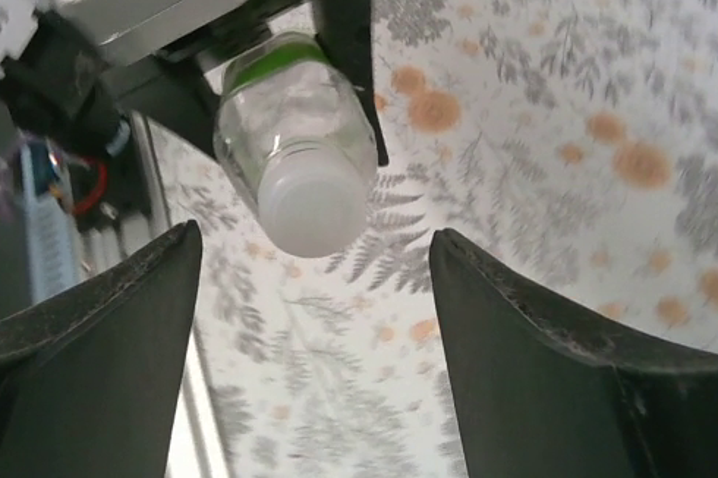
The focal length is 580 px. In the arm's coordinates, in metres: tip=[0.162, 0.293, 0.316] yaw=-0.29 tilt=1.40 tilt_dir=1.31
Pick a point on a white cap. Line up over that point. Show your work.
White cap: at (311, 208)
Going straight down, the gripper lands at: (390, 406)
Gap right in the picture ~ -0.004 m
Gap up in the picture ~ 0.017 m
Picture right, in the arm's axes = (cos(yaw), sin(yaw)) = (cos(-0.29), sin(-0.29)) = (0.958, -0.286)
Picture up, in the arm's axes = (-sin(yaw), cos(yaw)) = (0.286, 0.958)
Move = gap right * picture right + gap up * picture up = -0.004 * (0.958, -0.286) + 0.017 * (0.286, 0.958) = (0.001, 0.017) m
Target = tip + move = (0.162, 0.293) + (0.001, 0.017) = (0.163, 0.310) m
Distance to move = sqrt(0.001**2 + 0.017**2) = 0.017 m
Lined up already (within 0.02 m)? 0.017 < 0.02, so yes
